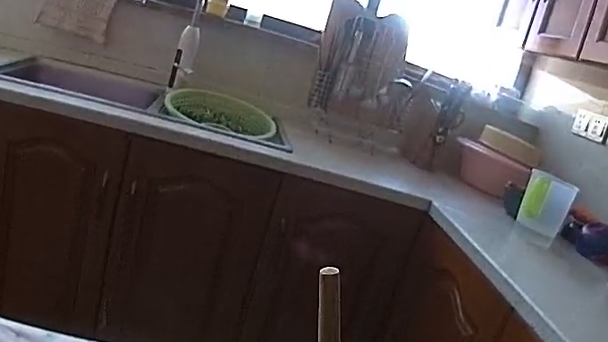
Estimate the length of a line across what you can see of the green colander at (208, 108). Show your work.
Actual span ≈ 30.2 cm
Endpoints: (165, 97), (275, 127)
Apparent span = √((275 - 165)² + (127 - 97)²) = 114 px
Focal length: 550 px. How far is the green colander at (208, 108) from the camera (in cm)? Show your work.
Depth = focal length × actual span / apparent span = 550 × 30.2 / 114 = 145.7 cm
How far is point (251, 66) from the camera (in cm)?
165.0
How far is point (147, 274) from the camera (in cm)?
127.7
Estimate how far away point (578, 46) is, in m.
1.272
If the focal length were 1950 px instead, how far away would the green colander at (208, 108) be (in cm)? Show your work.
Depth = focal length × actual span / apparent span = 1950 × 30.2 / 114 = 516.6 cm
